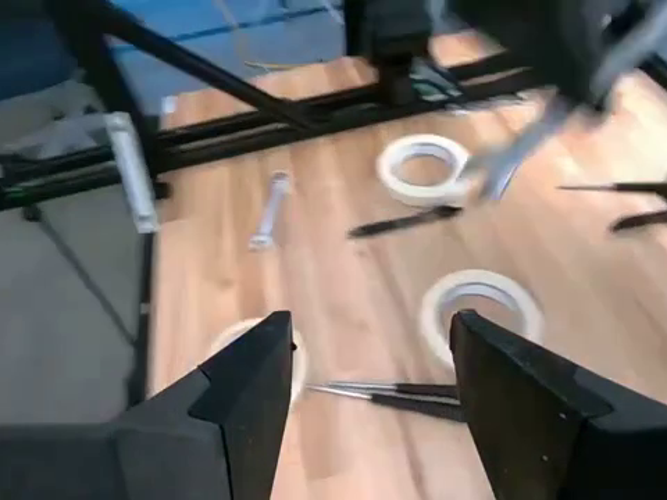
What's the camera's distance to the spot at x=104, y=315? Measure in metres. Answer: Looks like 1.450 metres.
What is the depth value of the spot at x=164, y=385? Measure in metres. Answer: Somewhere near 0.450 metres.
Looking at this photo, what's the depth of the spot at x=86, y=54? Measure in metres. Answer: Roughly 0.494 metres.
i need the depth for the spot at x=630, y=278
Measure in metres. Answer: I'd estimate 0.464 metres.
i need the depth for the spot at x=192, y=34
Measure in metres. Answer: About 2.584 metres from the camera.
